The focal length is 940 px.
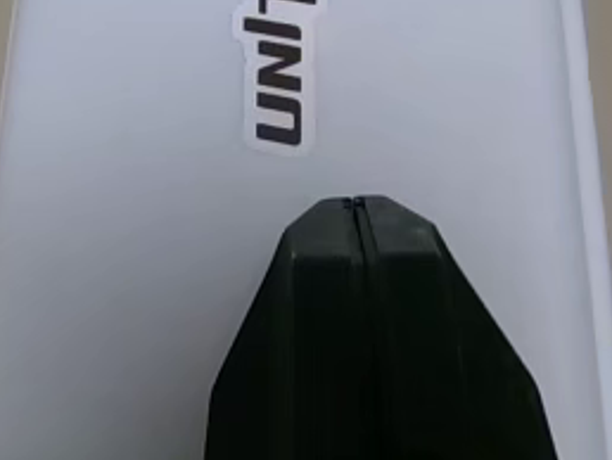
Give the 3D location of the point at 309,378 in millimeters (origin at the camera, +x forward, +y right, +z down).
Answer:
(83, 0, 13)

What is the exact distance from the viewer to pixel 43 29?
5.19 inches

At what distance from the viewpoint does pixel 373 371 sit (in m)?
0.083

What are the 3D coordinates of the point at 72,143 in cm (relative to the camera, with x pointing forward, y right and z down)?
(12.7, -3.2, -1.2)

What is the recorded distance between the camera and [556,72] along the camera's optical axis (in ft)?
0.483

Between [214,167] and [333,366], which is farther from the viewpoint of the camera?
[214,167]

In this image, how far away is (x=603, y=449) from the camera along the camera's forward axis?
0.131 m

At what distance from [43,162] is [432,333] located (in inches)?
2.54

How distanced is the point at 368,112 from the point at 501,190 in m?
0.022

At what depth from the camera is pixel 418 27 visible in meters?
0.140

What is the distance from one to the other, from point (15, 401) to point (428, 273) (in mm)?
58

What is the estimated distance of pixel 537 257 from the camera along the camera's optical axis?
5.32 inches

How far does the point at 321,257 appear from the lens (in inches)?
3.79

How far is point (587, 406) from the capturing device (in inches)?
5.23

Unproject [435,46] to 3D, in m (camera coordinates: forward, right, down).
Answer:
(0.140, 0.019, -0.027)

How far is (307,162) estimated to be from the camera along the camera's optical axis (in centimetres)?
13.0

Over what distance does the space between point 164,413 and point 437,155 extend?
0.052m

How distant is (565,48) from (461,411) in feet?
0.289

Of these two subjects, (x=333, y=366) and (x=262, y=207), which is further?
(x=262, y=207)
